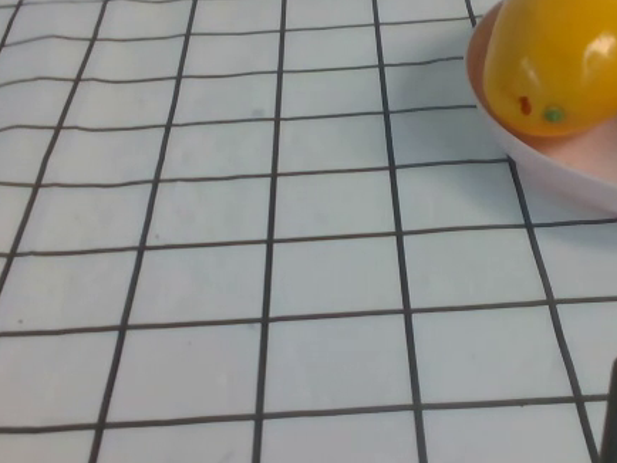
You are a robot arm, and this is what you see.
depth of the point at (302, 64)
No need to be exact.
The camera is separated from the point at (302, 64) by 0.41 meters.
i need the depth for the point at (162, 459)
No need to be exact.
The distance from the camera to the point at (162, 459) is 0.26 meters.
If I'm looking through this camera, how far away is the point at (250, 449)? No need to be exact.
From the viewpoint of this photo, the point at (250, 449) is 0.26 meters away.
The point at (398, 375) — depth? No need to be exact.
The distance from the camera to the point at (398, 375) is 0.27 meters.
Estimate the camera's range to the point at (467, 445). No need to be exact.
The camera depth at the point at (467, 445) is 0.25 meters.
